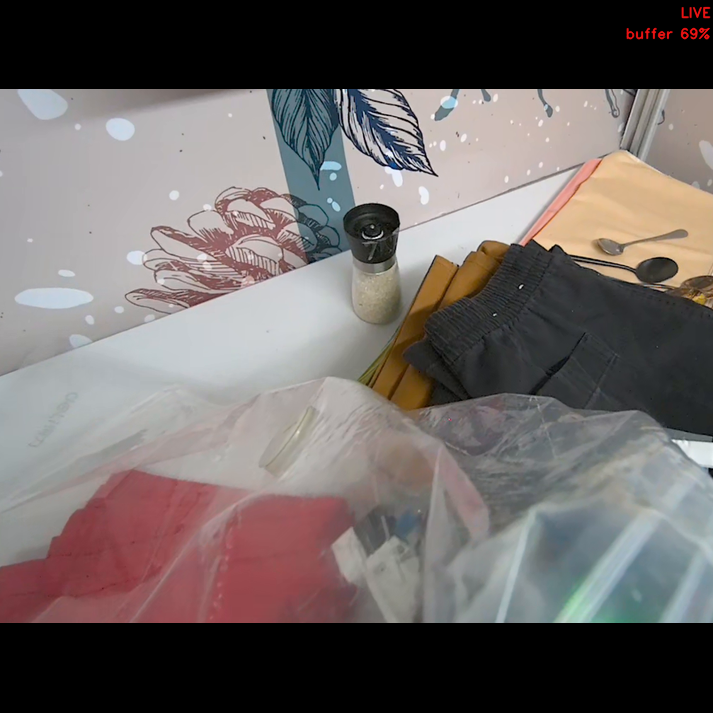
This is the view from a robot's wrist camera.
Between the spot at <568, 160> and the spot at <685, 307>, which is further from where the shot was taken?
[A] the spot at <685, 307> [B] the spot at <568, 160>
[B] the spot at <568, 160>

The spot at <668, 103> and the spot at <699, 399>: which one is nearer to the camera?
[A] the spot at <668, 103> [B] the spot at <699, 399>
[B] the spot at <699, 399>

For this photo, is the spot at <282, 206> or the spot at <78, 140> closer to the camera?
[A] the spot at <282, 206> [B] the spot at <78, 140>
[B] the spot at <78, 140>

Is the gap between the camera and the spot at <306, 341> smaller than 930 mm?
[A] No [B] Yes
[B] Yes

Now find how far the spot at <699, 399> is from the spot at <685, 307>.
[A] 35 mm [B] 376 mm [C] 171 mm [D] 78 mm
[D] 78 mm

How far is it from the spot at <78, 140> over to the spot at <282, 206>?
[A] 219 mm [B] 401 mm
[A] 219 mm

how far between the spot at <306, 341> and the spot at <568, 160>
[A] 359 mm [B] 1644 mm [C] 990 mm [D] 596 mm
[D] 596 mm

